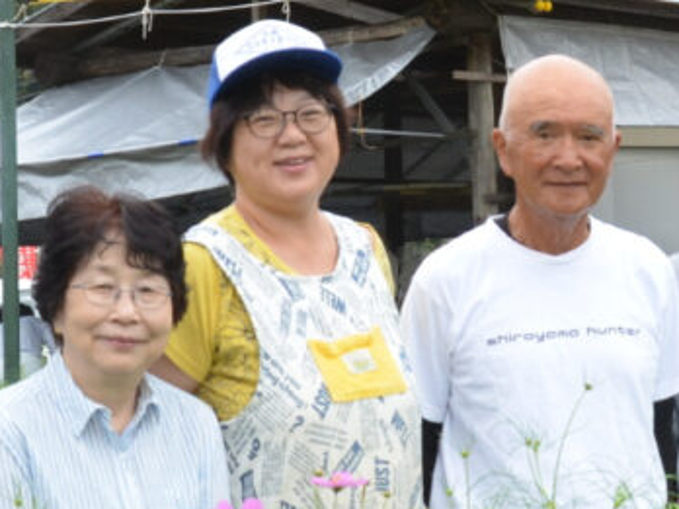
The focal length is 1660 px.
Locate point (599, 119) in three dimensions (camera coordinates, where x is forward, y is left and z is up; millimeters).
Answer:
(2657, -417, 216)

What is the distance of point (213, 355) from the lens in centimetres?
247

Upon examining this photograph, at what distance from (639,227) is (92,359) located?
304 inches

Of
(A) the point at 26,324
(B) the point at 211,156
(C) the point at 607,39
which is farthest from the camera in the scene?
(A) the point at 26,324

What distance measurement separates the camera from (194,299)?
2.44 m

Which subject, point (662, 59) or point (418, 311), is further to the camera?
point (662, 59)

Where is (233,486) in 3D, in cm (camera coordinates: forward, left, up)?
(243, 16, -34)

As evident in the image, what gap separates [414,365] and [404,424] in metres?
0.22

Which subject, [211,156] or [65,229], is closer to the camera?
[65,229]

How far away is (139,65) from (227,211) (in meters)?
9.17

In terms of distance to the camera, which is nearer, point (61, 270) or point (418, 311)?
point (61, 270)

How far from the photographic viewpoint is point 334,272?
256 cm

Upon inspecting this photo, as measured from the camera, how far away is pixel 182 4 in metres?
10.8

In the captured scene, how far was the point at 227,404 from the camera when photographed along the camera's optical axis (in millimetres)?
2446

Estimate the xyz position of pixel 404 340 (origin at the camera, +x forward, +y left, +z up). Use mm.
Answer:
(2619, -103, -135)

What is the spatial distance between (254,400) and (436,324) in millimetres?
398

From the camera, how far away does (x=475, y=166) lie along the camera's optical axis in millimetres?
9821

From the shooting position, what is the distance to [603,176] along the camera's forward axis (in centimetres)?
266

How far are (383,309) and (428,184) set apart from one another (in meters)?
8.48

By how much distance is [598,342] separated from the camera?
2.59 m

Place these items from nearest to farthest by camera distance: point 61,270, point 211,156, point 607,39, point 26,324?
point 61,270, point 211,156, point 607,39, point 26,324

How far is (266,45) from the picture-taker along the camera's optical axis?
2.56m

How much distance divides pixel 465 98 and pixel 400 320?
8.48m
